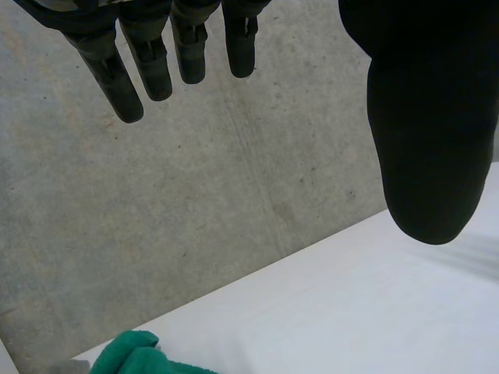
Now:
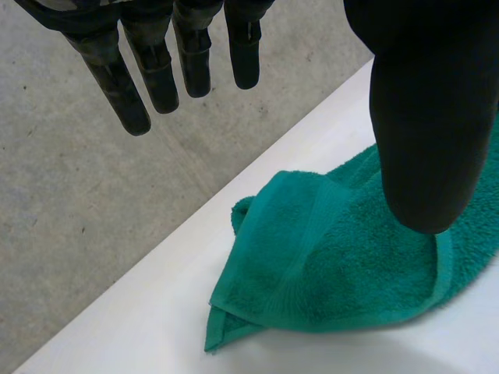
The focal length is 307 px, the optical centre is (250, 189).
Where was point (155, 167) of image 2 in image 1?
[248, 222]
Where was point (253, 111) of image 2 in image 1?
[341, 193]
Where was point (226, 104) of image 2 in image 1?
[320, 183]
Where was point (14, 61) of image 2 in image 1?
[178, 128]
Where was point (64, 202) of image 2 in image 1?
[178, 231]
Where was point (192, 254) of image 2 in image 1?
[255, 311]
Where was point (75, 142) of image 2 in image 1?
[198, 191]
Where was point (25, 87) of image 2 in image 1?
[179, 146]
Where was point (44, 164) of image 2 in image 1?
[174, 202]
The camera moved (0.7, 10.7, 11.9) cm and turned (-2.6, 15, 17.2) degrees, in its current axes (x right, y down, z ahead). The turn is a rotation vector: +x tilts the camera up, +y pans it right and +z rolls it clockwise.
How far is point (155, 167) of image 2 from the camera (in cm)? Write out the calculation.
Same point in image 1: (248, 222)
Lens distortion: small
Corrected for the turn = (248, 222) rotated by (2.6, -15, -17.2) degrees = (175, 220)
Shift in y = 220 - 167 = 53 px
Pixels from centre = 220 - 189 = 31 px
Depth = (focal length × move down - pixels from centre × move ahead) / shift = (307 × 10.7 - 31 × 11.9) / 53 = (3284.9 - 368.9) / 53 = 2916 / 53 = 55.0 cm
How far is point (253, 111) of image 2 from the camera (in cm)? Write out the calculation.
Same point in image 1: (341, 193)
Lens distortion: small
Corrected for the turn = (341, 193) rotated by (2.6, -15, -17.2) degrees = (255, 165)
Shift in y = 165 - 111 = 54 px
Pixels from centre = 165 - 189 = -24 px
Depth = (focal length × move down - pixels from centre × move ahead) / shift = (307 × 10.7 - (-24) × 11.9) / 54 = (3284.9 - (-285.6)) / 54 = 3570.5 / 54 = 66.1 cm
